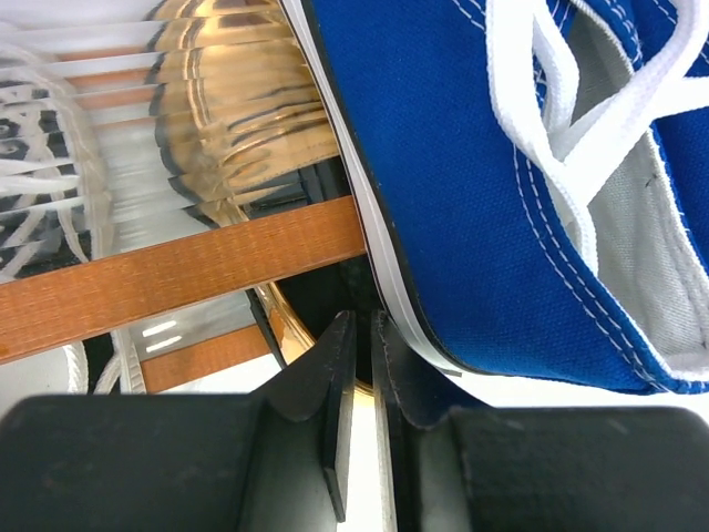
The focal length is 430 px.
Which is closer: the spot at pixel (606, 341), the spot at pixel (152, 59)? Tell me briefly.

The spot at pixel (606, 341), by the look of it.

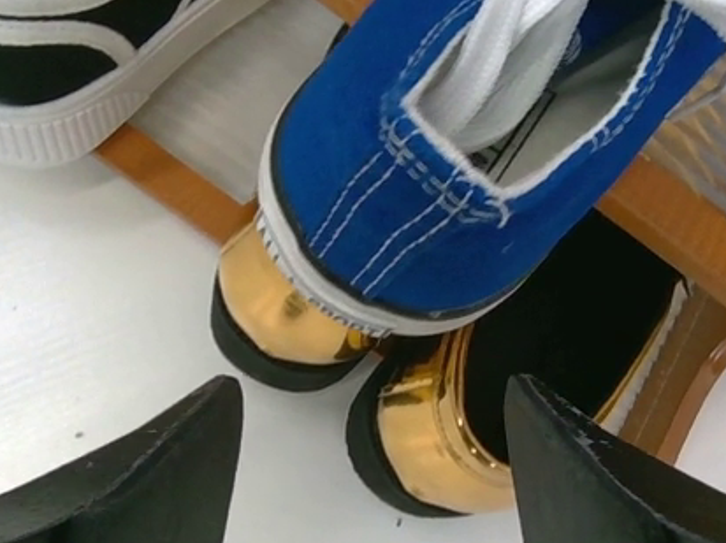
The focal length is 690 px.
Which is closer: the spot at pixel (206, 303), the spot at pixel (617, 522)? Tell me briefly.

The spot at pixel (617, 522), by the look of it.

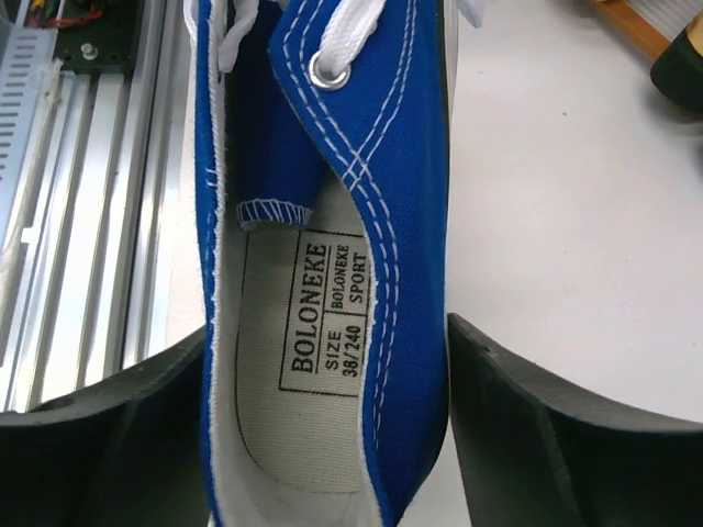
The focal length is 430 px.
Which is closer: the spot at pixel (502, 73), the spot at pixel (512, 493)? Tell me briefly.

The spot at pixel (512, 493), by the look of it.

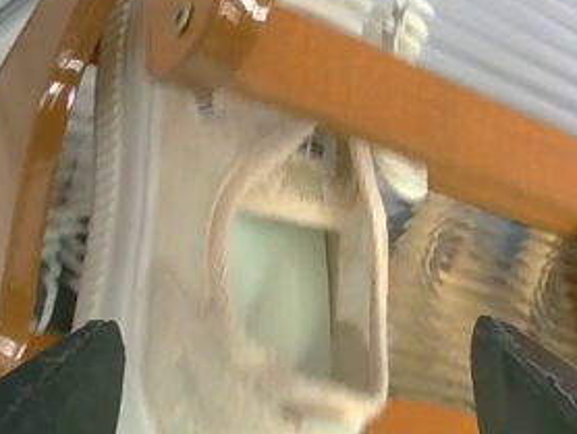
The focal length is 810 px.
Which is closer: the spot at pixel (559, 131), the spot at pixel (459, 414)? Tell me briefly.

The spot at pixel (559, 131), by the look of it.

